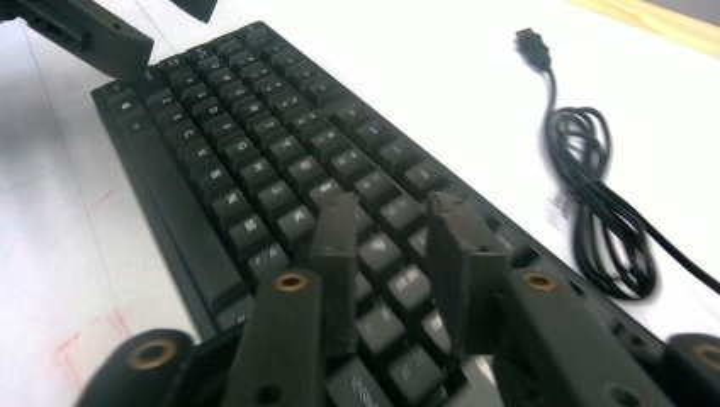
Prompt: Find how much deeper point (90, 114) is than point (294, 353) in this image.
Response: 190 mm

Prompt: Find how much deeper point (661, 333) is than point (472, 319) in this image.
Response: 69 mm

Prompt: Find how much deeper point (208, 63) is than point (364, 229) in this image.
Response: 84 mm

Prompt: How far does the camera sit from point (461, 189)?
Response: 167 mm

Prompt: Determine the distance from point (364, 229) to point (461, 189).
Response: 49 mm

